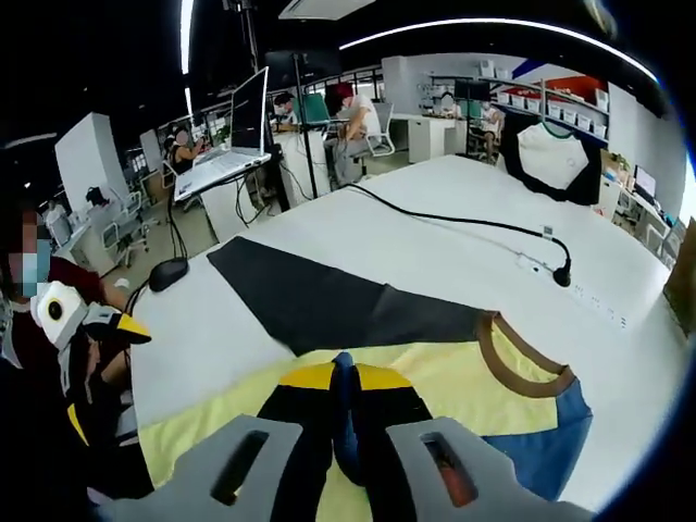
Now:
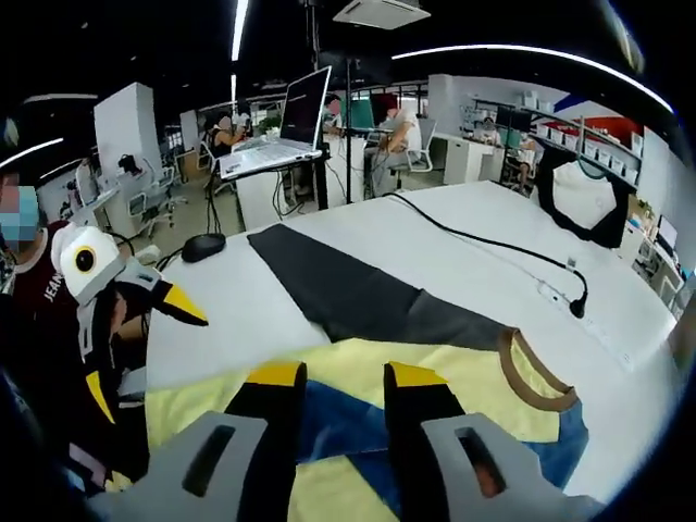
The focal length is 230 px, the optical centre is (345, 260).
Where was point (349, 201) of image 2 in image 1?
[315, 196]
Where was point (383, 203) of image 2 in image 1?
[342, 196]
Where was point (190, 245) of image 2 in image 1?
[156, 273]
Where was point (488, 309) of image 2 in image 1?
[462, 294]
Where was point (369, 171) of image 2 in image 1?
[331, 162]
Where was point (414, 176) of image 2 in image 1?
[379, 160]
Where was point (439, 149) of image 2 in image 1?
[401, 130]
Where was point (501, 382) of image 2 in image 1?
[484, 373]
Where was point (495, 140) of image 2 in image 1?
[456, 113]
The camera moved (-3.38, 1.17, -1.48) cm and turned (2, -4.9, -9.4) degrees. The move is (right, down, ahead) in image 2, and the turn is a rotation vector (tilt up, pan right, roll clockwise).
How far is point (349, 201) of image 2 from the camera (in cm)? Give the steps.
In image 1: (315, 196)
Lens distortion: small
Without the rotation = (315, 196) rotated by (-2, 4.9, 9.4) degrees = (345, 202)
Parallax in x = 345 − 349 = -4 px, too small to triangulate
Depth by eye ≈ 198.2 cm
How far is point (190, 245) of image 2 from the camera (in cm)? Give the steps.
In image 1: (156, 273)
Lens distortion: too large to triangulate
Depth by eye ≈ 36.7 cm
